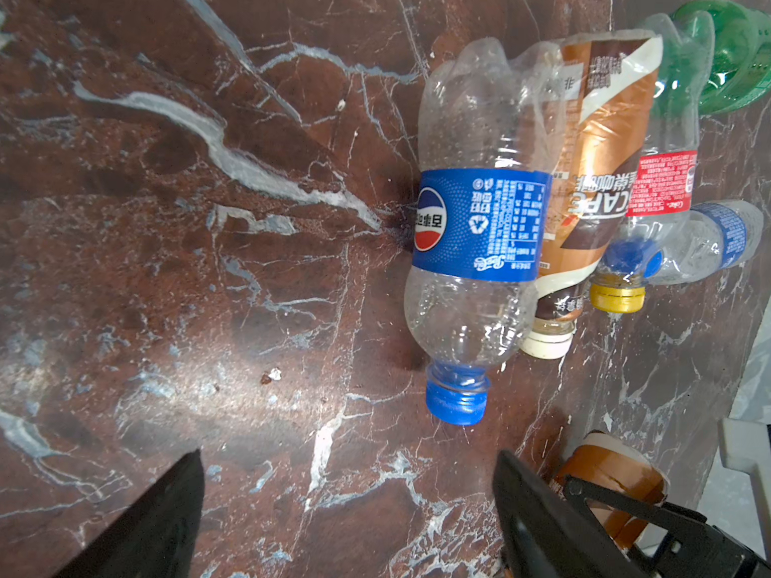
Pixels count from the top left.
the blue-labelled bottle at (491, 106) left-right relation to gripper:
right
fingers to the blue-labelled bottle at (491, 106) forward along the tool axis (inches):
3
hand lateral shift for the green bottle at (743, 64) (inches; positive means right):
10
TCP to the green bottle at (743, 64) along tool axis (inches):
7
